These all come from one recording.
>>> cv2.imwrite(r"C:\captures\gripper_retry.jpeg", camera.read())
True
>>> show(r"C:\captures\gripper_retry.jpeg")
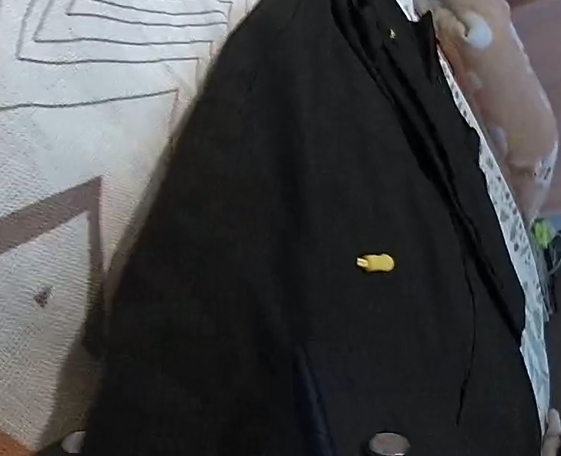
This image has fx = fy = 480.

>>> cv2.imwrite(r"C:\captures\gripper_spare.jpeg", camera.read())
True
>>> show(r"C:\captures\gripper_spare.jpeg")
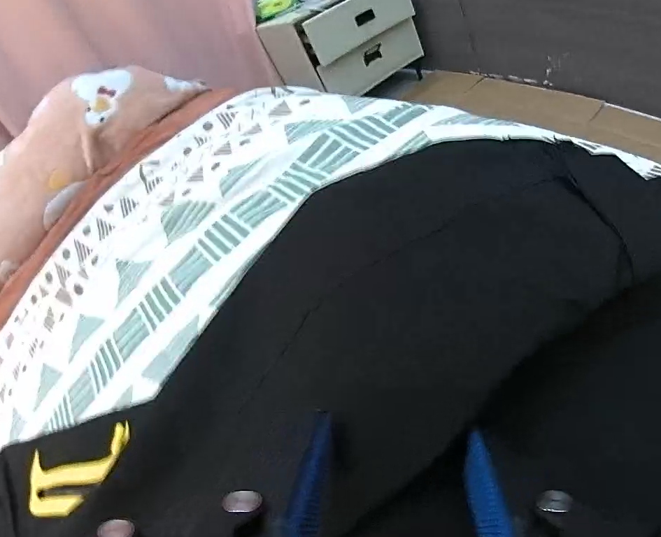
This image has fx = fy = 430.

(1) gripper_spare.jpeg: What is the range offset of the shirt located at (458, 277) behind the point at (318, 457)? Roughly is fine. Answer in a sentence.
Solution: The additional distance from the camera to the shirt located at (458, 277), beyond the point at (318, 457), is 36 millimetres.
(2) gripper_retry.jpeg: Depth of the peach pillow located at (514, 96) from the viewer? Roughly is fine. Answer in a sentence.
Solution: The z-distance from the camera to the peach pillow located at (514, 96) is 1116 millimetres.
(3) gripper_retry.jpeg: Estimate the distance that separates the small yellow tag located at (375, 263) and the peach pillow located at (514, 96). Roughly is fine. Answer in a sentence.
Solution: A string stretched from the small yellow tag located at (375, 263) to the peach pillow located at (514, 96) would measure 1126 millimetres.
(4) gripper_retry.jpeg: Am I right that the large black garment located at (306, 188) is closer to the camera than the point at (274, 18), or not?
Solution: yes
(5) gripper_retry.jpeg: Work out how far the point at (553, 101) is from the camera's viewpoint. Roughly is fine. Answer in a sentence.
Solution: As far as I can tell, the point at (553, 101) is 1616 millimetres from the camera.
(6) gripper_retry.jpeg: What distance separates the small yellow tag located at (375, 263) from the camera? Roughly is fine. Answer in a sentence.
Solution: From the lens, the small yellow tag located at (375, 263) is about 222 millimetres away.
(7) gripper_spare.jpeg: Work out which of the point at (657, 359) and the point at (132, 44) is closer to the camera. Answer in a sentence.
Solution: Of the point at (657, 359) and the point at (132, 44), nearest the camera position is the point at (657, 359).
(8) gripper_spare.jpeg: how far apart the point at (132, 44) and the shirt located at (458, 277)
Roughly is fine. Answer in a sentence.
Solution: The real-world distance between the point at (132, 44) and the shirt located at (458, 277) is approximately 1402 millimetres.
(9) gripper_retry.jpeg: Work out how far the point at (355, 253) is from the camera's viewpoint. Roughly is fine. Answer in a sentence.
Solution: Along the camera's viewing axis, the point at (355, 253) is 208 millimetres out.
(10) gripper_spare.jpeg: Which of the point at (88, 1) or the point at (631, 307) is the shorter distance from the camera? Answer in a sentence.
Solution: In the depth comparison of the point at (88, 1) and the point at (631, 307), the closer one is the point at (631, 307).
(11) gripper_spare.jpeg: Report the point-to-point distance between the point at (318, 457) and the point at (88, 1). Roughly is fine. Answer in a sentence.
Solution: The point at (318, 457) and the point at (88, 1) sit about 1467 millimetres from each other.
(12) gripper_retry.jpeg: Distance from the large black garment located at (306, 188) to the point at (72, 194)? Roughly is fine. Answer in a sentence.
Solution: Measured in 3D, the distance from the point at (72, 194) to the large black garment located at (306, 188) is 104 millimetres.
